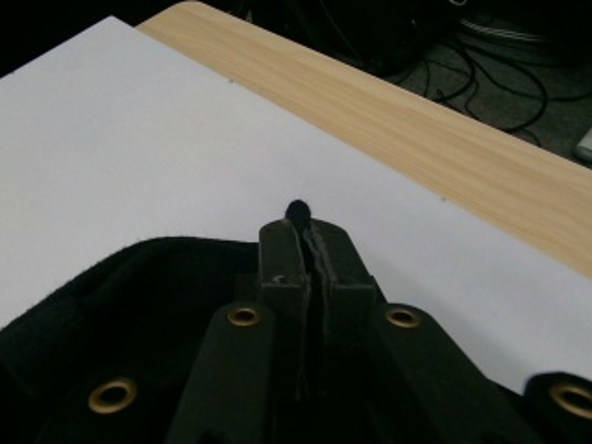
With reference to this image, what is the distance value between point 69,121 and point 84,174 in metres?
0.07

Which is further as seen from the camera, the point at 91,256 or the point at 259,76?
the point at 259,76

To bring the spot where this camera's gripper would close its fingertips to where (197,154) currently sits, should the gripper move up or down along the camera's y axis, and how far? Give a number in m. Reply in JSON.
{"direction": "up", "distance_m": 0.059}

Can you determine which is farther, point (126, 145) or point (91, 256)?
point (126, 145)

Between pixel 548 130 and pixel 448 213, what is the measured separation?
1.18m

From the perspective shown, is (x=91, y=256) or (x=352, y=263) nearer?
(x=352, y=263)

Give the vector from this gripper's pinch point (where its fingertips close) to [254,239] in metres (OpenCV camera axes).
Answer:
(-0.024, 0.002, 0.134)

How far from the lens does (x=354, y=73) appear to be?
371 mm

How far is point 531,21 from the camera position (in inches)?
55.53

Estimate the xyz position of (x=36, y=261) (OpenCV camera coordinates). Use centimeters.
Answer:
(-17.0, 2.6, 24.7)

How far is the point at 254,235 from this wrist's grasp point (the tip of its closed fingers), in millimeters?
138

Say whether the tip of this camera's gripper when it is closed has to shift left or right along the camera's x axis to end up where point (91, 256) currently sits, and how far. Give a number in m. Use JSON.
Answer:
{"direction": "left", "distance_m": 0.130}

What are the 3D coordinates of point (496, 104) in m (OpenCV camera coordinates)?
(0.615, -0.363, 1.298)

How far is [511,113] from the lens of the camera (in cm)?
126.9

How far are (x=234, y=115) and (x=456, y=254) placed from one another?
0.625ft

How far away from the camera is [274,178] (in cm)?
27.4

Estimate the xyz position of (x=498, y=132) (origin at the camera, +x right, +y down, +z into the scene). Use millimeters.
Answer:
(151, -67, 315)

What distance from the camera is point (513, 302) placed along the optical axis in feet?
0.71

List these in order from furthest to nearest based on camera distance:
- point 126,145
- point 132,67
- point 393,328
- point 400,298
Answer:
1. point 132,67
2. point 126,145
3. point 400,298
4. point 393,328

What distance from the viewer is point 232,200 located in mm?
266

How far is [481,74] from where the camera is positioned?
4.528 feet

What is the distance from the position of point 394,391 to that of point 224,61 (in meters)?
0.39

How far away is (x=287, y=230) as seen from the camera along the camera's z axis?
0.11m

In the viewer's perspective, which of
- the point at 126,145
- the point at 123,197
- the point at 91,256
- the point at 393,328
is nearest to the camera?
the point at 393,328

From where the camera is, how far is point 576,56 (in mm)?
1361

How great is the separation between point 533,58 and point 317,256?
1.62 meters

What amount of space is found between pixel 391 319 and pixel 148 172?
250 millimetres
